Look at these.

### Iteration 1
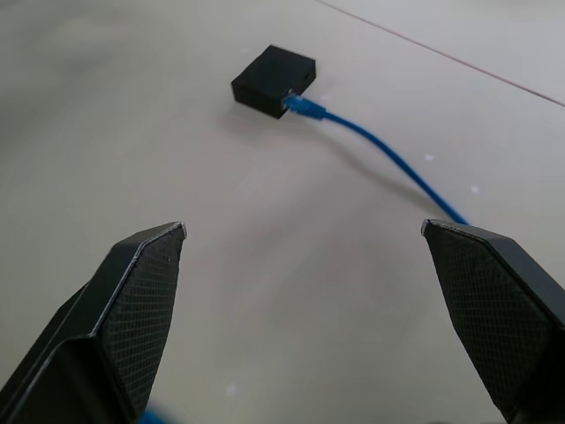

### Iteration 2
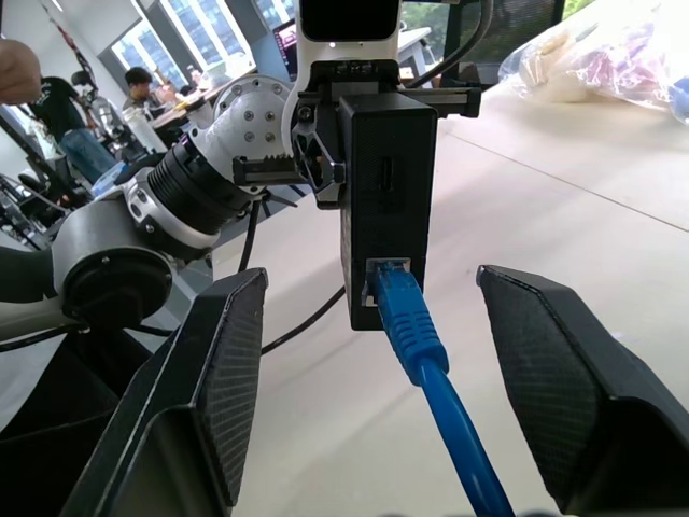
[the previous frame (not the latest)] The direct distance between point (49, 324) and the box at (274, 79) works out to 23 centimetres.
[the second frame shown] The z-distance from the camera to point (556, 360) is 7 centimetres.
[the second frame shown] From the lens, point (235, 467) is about 7 centimetres away.
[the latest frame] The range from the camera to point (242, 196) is 27 centimetres.
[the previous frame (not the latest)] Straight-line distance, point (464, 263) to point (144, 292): 7 centimetres.
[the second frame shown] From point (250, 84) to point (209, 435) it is 22 centimetres.
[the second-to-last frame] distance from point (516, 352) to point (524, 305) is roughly 1 centimetre
